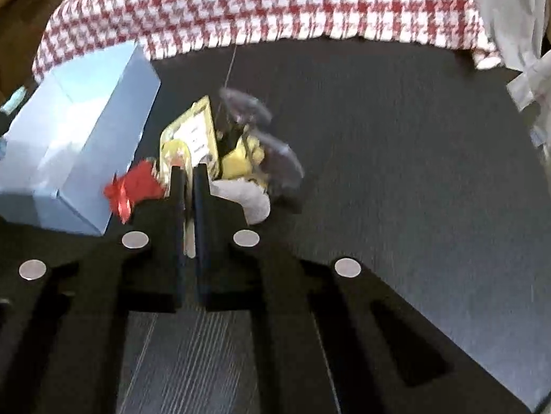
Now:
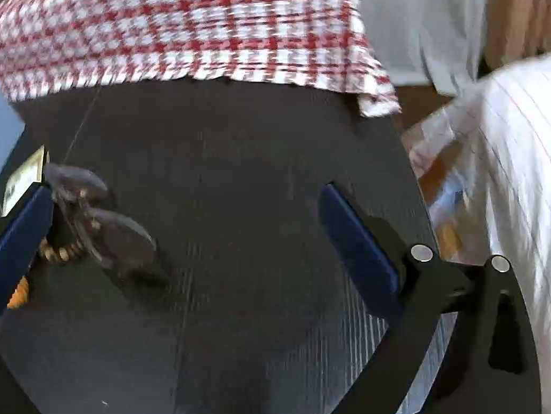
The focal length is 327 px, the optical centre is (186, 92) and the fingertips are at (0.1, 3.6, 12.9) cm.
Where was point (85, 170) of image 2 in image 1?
[253, 99]
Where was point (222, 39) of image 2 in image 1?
[353, 3]
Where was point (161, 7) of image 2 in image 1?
out of view
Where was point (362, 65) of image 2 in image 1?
[476, 25]
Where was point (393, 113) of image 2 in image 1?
[501, 66]
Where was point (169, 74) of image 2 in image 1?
[305, 34]
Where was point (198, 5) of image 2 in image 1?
out of view
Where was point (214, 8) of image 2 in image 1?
out of view
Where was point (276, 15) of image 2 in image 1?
out of view
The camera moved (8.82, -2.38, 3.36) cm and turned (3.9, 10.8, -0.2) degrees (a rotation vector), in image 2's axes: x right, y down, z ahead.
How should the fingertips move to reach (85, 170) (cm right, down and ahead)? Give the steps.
Match in image 1: (253, 99)
Lens distortion: small
Without the rotation = (253, 99) rotated by (-3.9, -10.8, 0.2) degrees = (190, 121)
Disparity in x = 190 - 85 = 105 px
Pixels from centre = 190 - 186 = 4 px
Depth = (focal length * move right - pixels from centre * move ahead) / disparity = (327 * 8.82 - 4 * 3.36) / 105 = (2884.14 - 13.44) / 105 = 2870.7 / 105 = 27.3 cm
Right of the camera: about -8.9 cm
Down from the camera: about 6.9 cm
Offset = (right, down, depth) - fingertips = (-8.9, 6.9, 27.3) - (0.1, 3.6, 12.9) = (-9.0, 3.3, 14.4) cm
Between the fingers? no
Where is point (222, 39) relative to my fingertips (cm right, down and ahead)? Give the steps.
Match in image 1: (353, 3)
Lens distortion: too large to triangulate
Depth by eye: about 33.3 cm
Right of the camera = (x - centre x) * depth / focal length = (222 - 186) * 33.3 / 327 = 3.7 cm
Down from the camera = (y - centre y) * depth / focal length = (39 - 92) * 33.3 / 327 = -5.4 cm
Offset = (right, down, depth) - fingertips = (3.7, -5.4, 33.3) - (0.1, 3.6, 12.9) = (3.6, -9.0, 20.4) cm
Between the fingers? no
